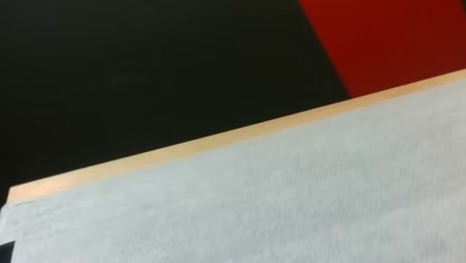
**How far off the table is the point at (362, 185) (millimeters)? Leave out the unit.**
0

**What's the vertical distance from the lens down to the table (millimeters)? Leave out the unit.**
379

